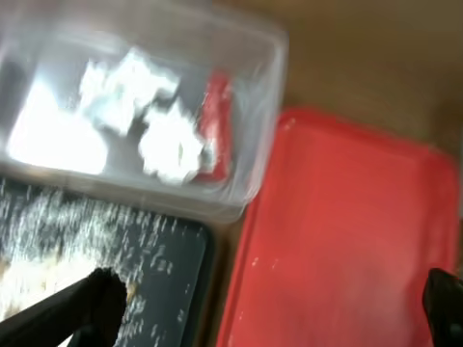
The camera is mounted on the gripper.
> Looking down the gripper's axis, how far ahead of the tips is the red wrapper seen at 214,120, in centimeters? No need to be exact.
About 30cm.
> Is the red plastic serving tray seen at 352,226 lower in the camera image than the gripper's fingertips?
No.
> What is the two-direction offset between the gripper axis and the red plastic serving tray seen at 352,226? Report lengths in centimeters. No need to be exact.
Right 10cm, down 17cm.
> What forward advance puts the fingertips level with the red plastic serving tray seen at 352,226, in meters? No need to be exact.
About 0.28m.
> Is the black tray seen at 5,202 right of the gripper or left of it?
Left.
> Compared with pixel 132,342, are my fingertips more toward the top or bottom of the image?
Top.
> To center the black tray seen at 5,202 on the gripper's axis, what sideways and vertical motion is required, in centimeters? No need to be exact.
Left 28cm, down 10cm.
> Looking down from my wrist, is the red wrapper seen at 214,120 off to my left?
Yes.
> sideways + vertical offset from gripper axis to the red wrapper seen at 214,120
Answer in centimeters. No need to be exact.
Left 7cm, down 4cm.
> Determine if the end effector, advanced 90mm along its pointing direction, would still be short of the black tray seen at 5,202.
Yes.
